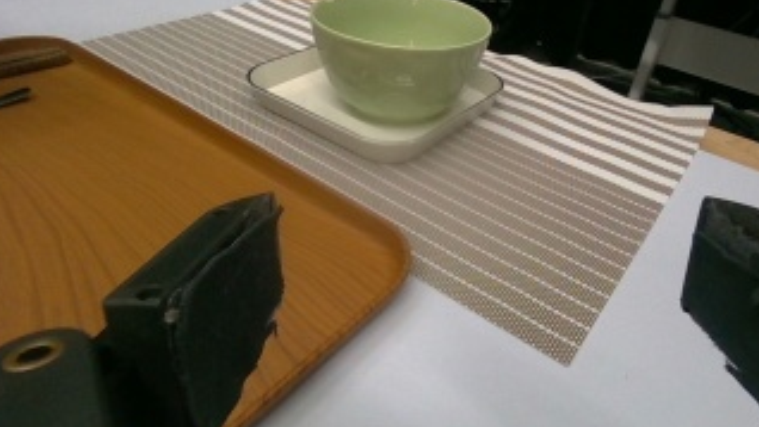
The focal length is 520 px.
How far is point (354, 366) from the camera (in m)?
0.206
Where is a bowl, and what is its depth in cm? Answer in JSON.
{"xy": [399, 51], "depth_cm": 30.0}
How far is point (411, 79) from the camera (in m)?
0.317
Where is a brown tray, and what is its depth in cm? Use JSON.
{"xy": [75, 175], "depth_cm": 27.9}
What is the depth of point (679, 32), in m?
1.498
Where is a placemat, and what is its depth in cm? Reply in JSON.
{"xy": [526, 206], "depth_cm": 30.3}
